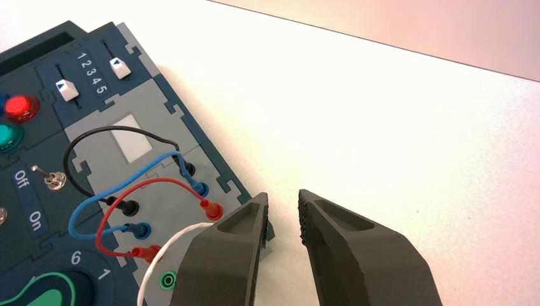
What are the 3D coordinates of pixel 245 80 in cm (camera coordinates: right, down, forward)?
(-2.7, -9.7, 35.6)

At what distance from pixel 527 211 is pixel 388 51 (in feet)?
0.77

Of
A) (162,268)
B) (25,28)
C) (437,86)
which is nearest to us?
(162,268)

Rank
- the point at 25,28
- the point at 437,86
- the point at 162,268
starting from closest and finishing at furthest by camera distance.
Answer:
1. the point at 162,268
2. the point at 437,86
3. the point at 25,28

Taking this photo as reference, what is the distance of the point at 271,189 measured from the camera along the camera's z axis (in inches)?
11.12

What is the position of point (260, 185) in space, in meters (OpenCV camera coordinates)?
(-0.005, 0.033, 0.284)

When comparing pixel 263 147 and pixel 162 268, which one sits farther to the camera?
pixel 263 147

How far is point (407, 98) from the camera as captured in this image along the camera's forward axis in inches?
12.67

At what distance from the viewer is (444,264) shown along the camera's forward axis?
0.814 ft

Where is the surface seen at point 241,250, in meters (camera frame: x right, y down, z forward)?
(-0.007, 0.026, 0.074)

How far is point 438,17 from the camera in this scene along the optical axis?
363 mm

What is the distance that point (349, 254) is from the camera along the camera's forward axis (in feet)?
0.26

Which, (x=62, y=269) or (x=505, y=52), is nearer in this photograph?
(x=62, y=269)

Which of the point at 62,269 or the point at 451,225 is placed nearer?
the point at 62,269

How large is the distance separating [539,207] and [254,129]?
29.8 cm

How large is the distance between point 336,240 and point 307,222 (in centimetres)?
3.5

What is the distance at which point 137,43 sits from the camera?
1.003ft

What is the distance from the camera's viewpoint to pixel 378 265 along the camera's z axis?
7.2cm

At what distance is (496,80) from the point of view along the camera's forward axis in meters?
0.33

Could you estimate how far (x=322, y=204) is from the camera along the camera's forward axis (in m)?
0.12

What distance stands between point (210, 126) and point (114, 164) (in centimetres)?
11.1

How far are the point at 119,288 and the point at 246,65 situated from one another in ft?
0.94

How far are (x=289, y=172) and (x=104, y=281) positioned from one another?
0.618 ft
